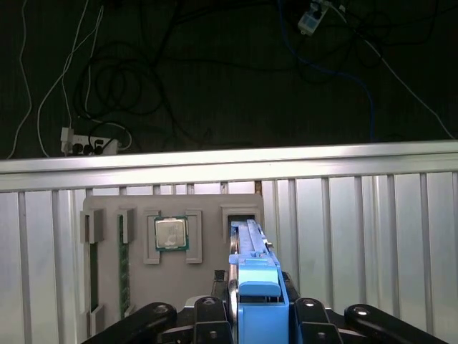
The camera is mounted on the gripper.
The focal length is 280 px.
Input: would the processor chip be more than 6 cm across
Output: no
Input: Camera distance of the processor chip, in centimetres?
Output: About 31 cm from the camera.
